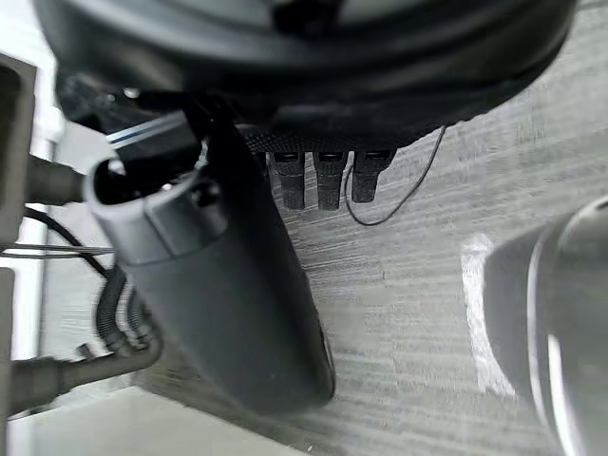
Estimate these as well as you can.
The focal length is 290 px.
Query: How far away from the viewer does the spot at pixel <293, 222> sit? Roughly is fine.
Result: 84 cm
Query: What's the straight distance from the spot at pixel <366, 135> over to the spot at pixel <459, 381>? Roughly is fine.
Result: 62 cm
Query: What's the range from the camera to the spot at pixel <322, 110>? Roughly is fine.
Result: 5 cm
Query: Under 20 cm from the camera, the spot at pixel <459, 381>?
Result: No
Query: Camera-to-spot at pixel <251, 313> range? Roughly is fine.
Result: 6 cm
